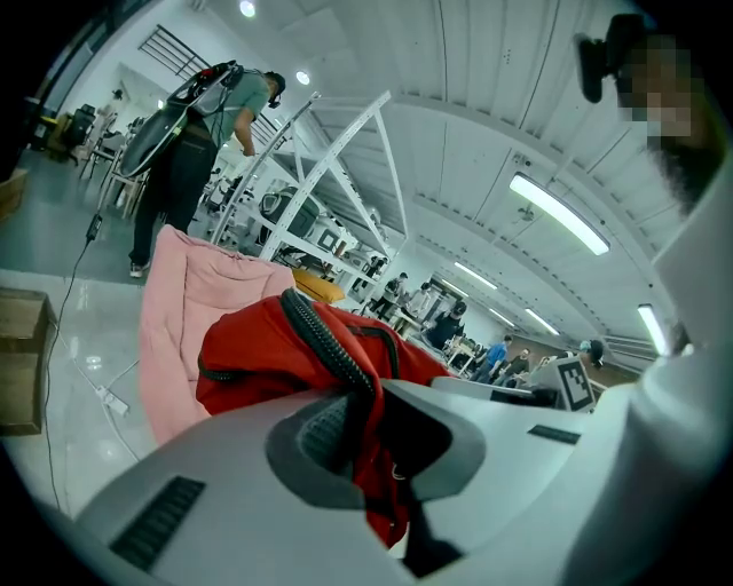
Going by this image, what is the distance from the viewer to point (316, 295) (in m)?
1.310

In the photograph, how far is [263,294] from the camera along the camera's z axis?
74.9cm

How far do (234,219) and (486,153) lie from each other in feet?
11.542

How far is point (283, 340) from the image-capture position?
0.324ft

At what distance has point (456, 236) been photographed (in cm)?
332.0

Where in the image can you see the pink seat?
(188, 309)

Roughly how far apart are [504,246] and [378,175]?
2417mm

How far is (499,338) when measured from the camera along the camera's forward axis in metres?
4.194

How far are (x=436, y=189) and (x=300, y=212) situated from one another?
8.008 ft

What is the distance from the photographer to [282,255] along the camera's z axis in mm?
1886

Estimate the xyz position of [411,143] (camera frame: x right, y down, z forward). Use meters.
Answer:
(0.592, -1.932, 1.790)

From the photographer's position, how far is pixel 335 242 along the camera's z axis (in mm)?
1406

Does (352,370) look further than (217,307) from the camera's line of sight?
No

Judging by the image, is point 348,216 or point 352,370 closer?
point 352,370

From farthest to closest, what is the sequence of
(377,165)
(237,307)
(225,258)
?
(377,165)
(237,307)
(225,258)

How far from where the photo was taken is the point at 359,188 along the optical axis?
1.748 m

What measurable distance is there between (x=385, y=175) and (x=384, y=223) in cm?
111.7

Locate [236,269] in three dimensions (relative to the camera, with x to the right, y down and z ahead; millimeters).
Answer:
(-515, -93, 594)
